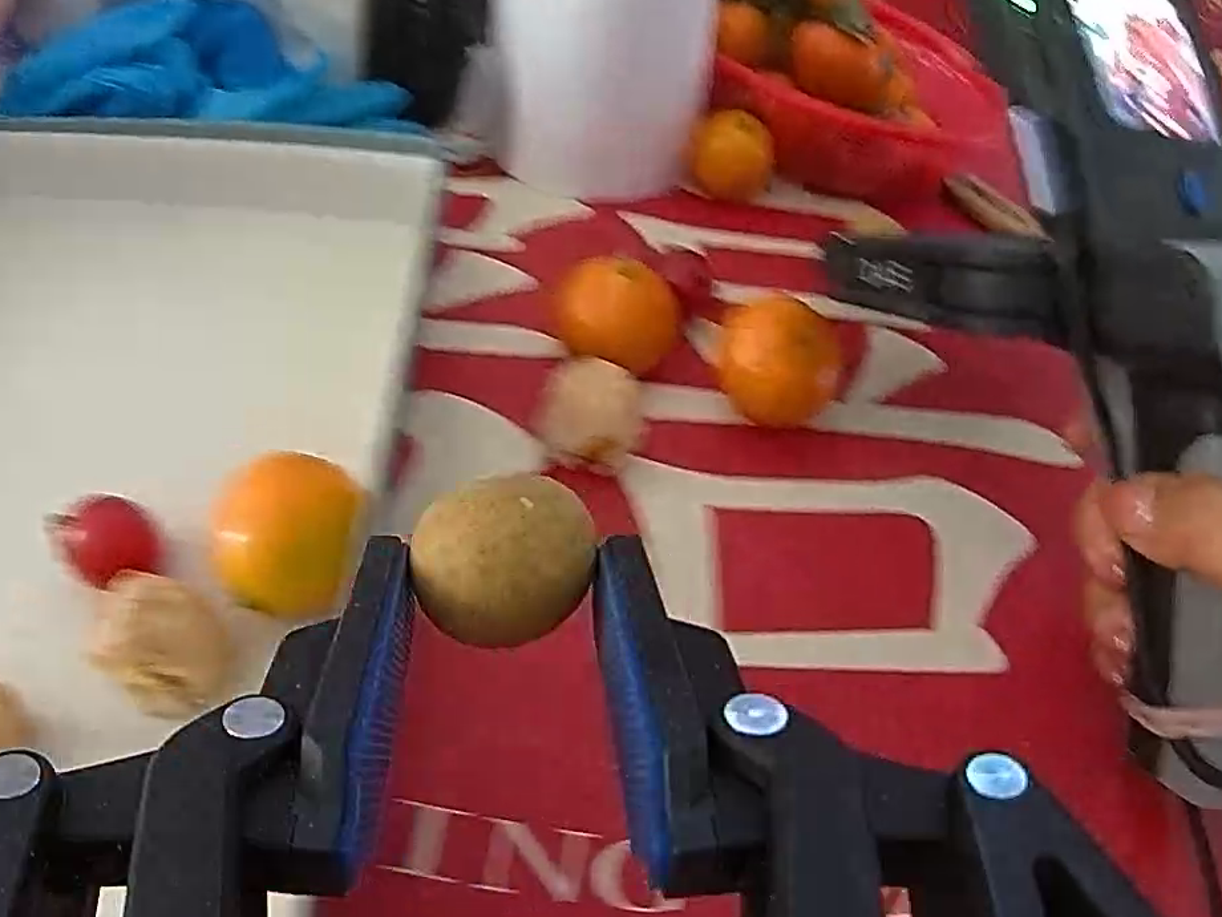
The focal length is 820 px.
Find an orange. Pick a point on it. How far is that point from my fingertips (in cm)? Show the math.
Where the fingertips would meet: at (498, 572), depth ≈ 13.1 cm
Orange: at (287, 514), depth ≈ 16.7 cm
Ahead = object depth − fingertip depth = 16.7 − 13.1 = 3.6 cm
Right of the fingertips ≈ -4.5 cm
Down from the fingertips ≈ -0.2 cm
Total distance = √(ahead² + right² + down²) = √(3.6² + (-4.5)² + (-0.2)²) = 5.8 cm
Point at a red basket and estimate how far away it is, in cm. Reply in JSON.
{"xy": [833, 148], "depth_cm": 29.9}
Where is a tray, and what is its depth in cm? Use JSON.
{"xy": [65, 310], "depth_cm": 24.4}
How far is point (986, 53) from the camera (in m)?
0.16
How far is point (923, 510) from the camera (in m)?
0.22
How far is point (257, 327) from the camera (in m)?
0.25
